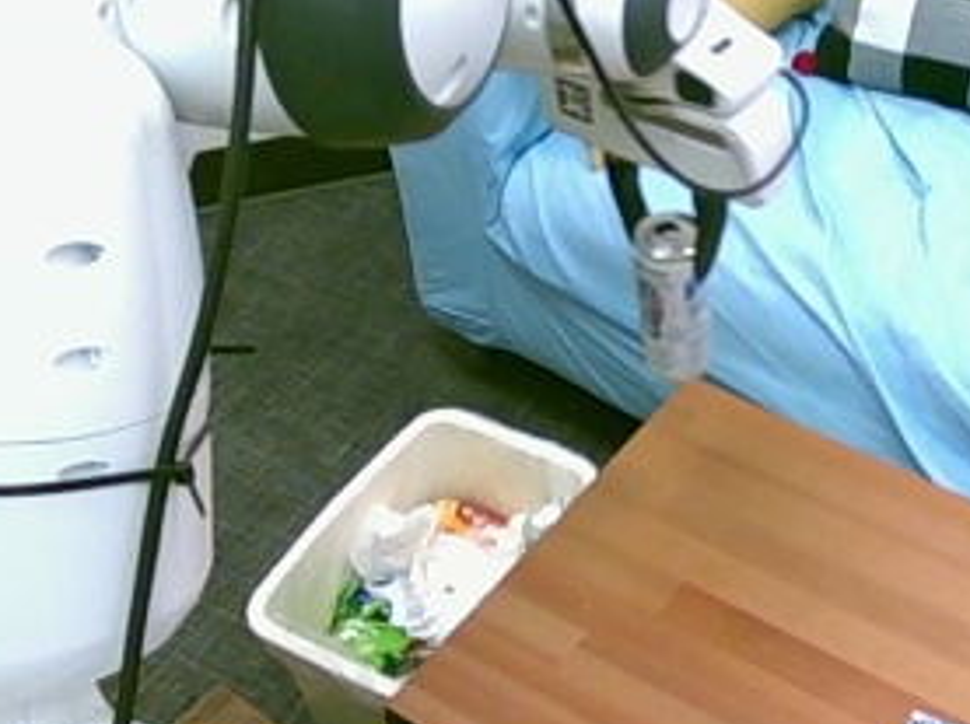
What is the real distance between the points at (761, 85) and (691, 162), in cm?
9.2
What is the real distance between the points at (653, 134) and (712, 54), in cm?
9.4
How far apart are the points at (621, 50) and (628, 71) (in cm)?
1.7
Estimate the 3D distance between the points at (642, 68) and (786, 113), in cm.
15.4
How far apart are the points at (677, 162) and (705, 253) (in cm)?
8.2
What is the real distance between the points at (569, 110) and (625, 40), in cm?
24.0
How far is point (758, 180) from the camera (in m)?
0.932
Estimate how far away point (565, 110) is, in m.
1.023
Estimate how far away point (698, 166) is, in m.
0.967
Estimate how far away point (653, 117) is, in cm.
97.0
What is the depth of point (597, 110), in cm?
100.0
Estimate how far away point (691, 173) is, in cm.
97.6
